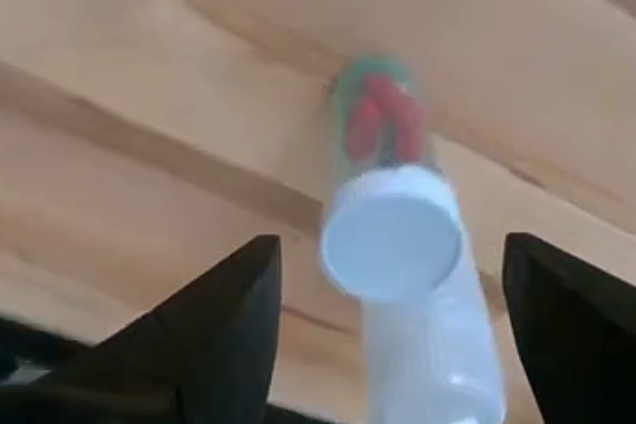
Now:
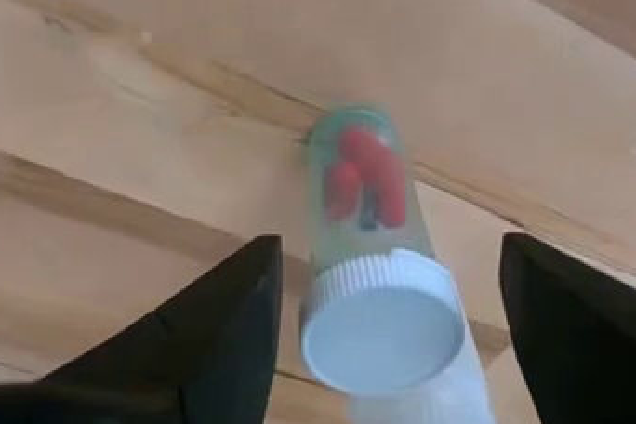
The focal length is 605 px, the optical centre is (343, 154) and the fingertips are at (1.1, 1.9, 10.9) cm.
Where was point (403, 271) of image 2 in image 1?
[412, 184]
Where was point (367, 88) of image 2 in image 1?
[389, 42]
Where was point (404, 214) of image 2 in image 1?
[419, 153]
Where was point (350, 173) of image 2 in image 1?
[371, 109]
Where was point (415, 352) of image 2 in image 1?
[421, 257]
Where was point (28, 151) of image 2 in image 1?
[86, 92]
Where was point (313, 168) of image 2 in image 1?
[337, 110]
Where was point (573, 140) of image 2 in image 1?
[582, 100]
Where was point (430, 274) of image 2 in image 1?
[437, 189]
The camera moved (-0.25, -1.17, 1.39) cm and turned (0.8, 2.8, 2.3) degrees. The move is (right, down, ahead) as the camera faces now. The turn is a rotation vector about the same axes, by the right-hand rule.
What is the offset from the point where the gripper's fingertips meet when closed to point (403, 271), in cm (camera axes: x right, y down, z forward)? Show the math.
In image 1: (412, 184)
Lens distortion: small
Without the rotation = (412, 184) rotated by (-0.8, -2.8, -2.3) degrees = (384, 190)
Shift in y = 190 - 271 = -81 px
Pixels from centre = 190 - 154 = 36 px
Depth = (focal length * move down - pixels from centre * move ahead) / shift = (605 * (-1.17) - 36 * 1.39) / (-81) = (-707.85 - 50.04) / (-81) = -757.89 / (-81) = 9.4 cm
Right of the camera = (x - centre x) * depth / focal length = (403 - 343) * 9.4 / 605 = 0.9 cm
Down from the camera = (y - centre y) * depth / focal length = (271 - 154) * 9.4 / 605 = 1.8 cm
Offset = (right, down, depth) - fingertips = (0.9, 1.8, 9.4) - (1.1, 1.9, 10.9) = (-0.2, -0.1, -1.5) cm
Between the fingers? yes
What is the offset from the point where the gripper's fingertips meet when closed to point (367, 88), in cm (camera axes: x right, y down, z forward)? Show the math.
In image 1: (389, 42)
Lens distortion: small
Without the rotation = (389, 42) rotated by (-0.8, -2.8, -2.3) degrees = (355, 50)
Shift in y = 50 - 88 = -38 px
Pixels from centre = 50 - 154 = -104 px
Depth = (focal length * move down - pixels from centre * move ahead) / shift = (605 * (-1.17) - (-104) * 1.39) / (-38) = (-707.85 - (-144.56)) / (-38) = -563.29 / (-38) = 14.8 cm
Right of the camera = (x - centre x) * depth / focal length = (367 - 343) * 14.8 / 605 = 0.6 cm
Down from the camera = (y - centre y) * depth / focal length = (88 - 154) * 14.8 / 605 = -1.6 cm
Offset = (right, down, depth) - fingertips = (0.6, -1.6, 14.8) - (1.1, 1.9, 10.9) = (-0.5, -3.5, 3.9) cm
Between the fingers? no
